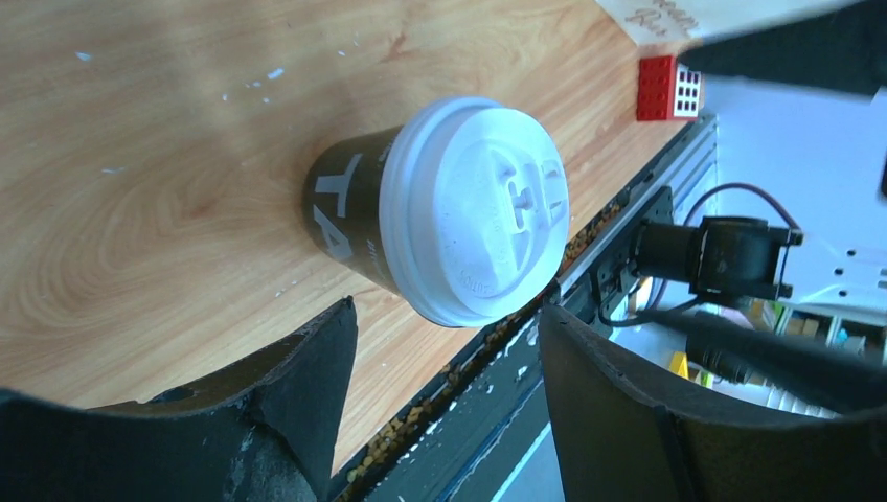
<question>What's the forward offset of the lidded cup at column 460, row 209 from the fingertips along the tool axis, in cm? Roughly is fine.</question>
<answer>Looks like 3 centimeters.</answer>
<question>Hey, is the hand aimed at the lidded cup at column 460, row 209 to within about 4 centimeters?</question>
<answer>Yes</answer>
